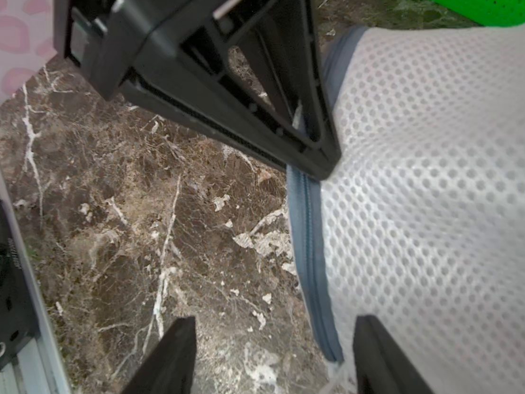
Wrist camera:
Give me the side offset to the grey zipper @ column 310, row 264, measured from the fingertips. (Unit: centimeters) 1.6 cm right
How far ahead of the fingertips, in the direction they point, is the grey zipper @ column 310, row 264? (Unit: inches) 1.3 in
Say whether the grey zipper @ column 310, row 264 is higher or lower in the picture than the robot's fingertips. higher
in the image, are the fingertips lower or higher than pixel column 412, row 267 lower
